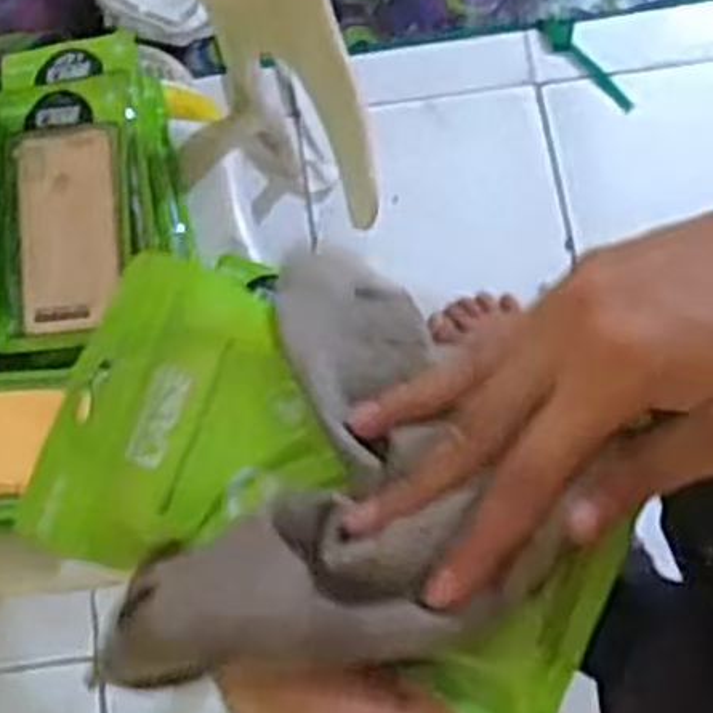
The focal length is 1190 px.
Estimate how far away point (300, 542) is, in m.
0.369
